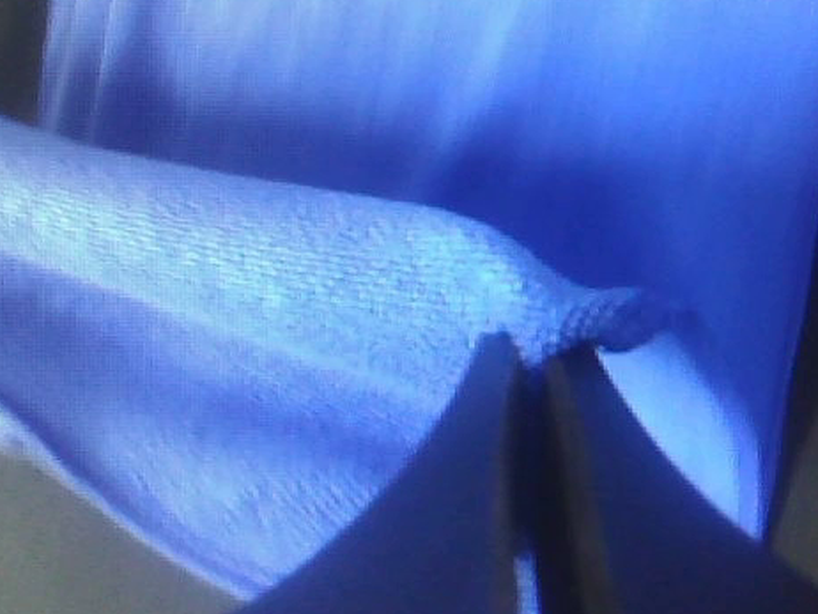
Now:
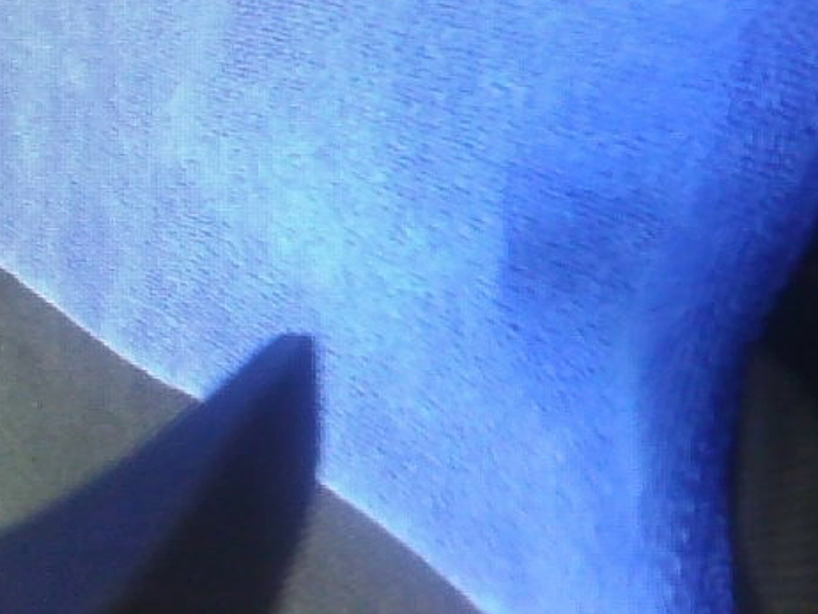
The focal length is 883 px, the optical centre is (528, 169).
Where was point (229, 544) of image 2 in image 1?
on the gripper
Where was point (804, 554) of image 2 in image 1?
on the gripper
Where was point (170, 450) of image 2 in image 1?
on the gripper
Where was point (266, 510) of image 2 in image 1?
on the gripper
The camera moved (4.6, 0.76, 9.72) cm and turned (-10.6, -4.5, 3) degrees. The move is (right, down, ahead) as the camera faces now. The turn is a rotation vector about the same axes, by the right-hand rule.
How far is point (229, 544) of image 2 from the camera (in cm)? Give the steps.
In image 1: it moves with the camera, so can't triangulate
Depth: about 8.7 cm
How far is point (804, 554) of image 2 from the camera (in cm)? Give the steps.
In image 1: it moves with the camera, so can't triangulate
Depth: about 9.7 cm
